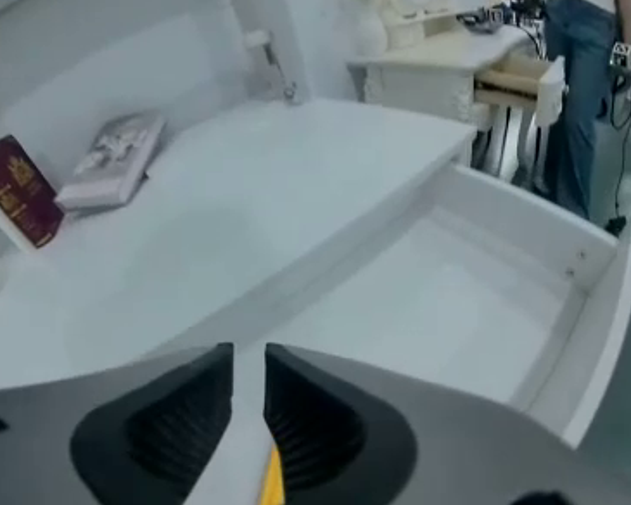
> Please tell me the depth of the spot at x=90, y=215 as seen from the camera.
38.8 centimeters.
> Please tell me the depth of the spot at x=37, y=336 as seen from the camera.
20.7 centimeters.
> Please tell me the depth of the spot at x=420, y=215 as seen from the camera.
42.7 centimeters.
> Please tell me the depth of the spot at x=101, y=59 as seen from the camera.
38.4 centimeters.
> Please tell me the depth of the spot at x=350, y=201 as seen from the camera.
27.8 centimeters.
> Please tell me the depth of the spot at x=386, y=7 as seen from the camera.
74.4 centimeters.
